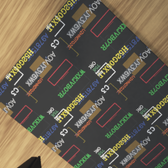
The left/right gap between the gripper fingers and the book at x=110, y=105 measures 0.3 in to the left.
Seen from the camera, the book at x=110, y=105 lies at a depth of 9.0 in.
